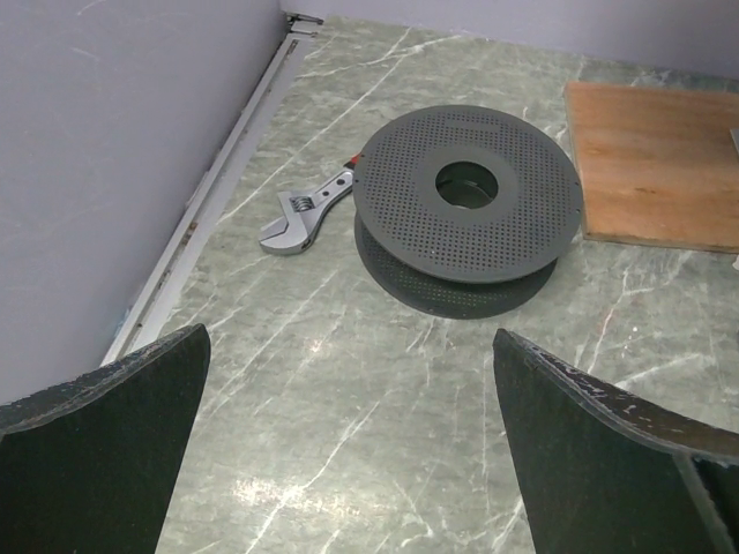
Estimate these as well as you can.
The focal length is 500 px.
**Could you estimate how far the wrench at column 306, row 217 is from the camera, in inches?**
19.0 inches

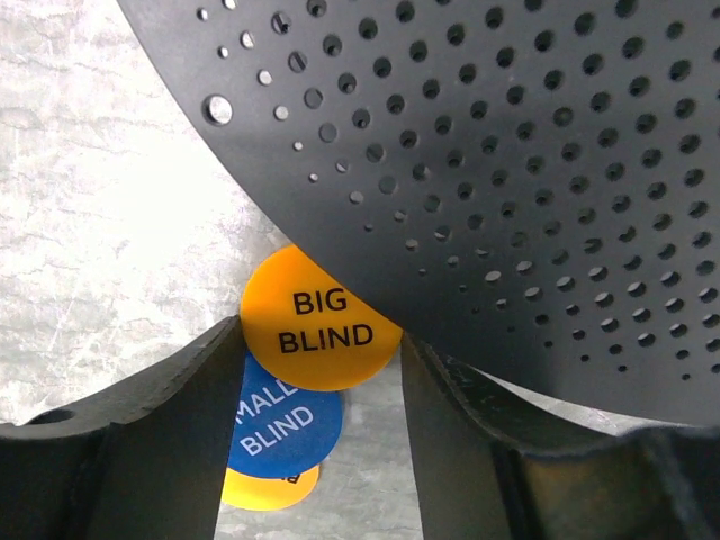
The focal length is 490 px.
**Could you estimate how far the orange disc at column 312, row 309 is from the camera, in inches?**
5.5 inches

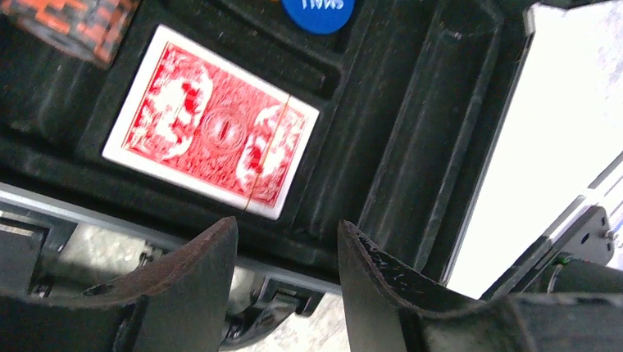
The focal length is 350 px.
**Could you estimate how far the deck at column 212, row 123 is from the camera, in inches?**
6.8 inches

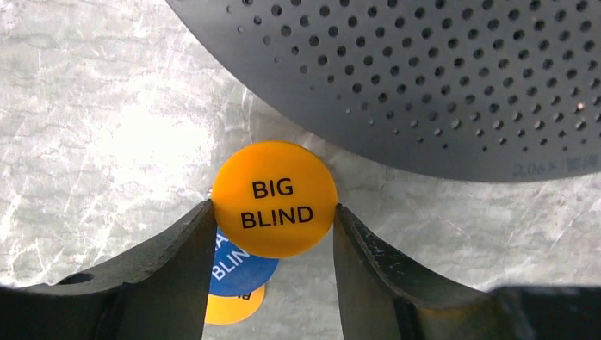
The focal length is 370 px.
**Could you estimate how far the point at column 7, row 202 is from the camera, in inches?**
6.6 inches

